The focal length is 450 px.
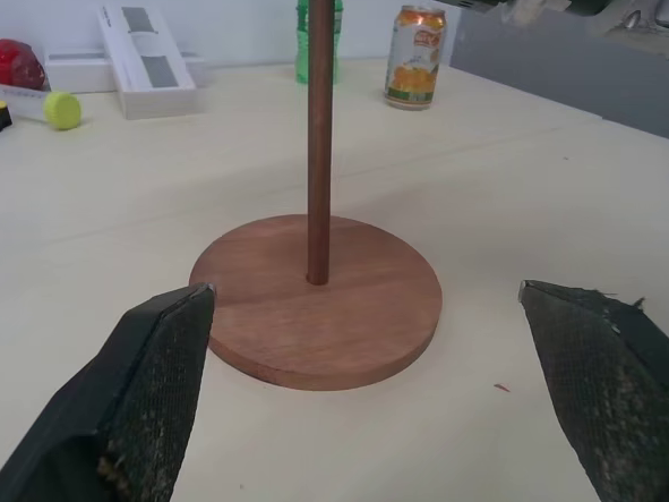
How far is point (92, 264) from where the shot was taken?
0.838 ft

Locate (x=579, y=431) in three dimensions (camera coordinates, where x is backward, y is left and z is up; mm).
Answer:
(-79, -43, -32)

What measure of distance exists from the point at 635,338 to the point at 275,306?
6.78 inches

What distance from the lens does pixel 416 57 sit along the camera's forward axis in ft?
1.789

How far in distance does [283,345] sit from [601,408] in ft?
0.478

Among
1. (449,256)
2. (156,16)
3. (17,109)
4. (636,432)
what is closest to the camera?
(636,432)

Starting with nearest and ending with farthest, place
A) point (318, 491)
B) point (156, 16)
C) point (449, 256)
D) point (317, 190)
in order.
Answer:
point (318, 491) < point (317, 190) < point (449, 256) < point (156, 16)

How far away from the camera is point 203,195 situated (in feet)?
1.110

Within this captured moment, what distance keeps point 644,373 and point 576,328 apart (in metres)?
0.017

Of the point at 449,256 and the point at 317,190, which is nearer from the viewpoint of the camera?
the point at 317,190

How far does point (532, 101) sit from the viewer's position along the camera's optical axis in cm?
68.0

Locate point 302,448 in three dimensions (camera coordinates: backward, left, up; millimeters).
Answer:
(-172, 12, -76)

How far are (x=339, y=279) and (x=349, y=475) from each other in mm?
106

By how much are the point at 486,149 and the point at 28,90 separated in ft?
1.634

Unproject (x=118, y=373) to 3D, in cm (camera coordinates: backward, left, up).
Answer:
(-6.3, 3.0, -1.7)

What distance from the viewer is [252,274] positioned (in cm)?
24.2

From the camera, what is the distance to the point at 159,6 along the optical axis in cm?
58.6

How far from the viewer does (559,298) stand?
0.085m

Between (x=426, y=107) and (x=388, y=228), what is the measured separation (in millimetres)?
327

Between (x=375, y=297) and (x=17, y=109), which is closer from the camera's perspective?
(x=375, y=297)

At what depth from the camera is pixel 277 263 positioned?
0.830 feet

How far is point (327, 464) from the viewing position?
0.547 feet

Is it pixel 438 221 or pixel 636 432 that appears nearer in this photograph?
pixel 636 432
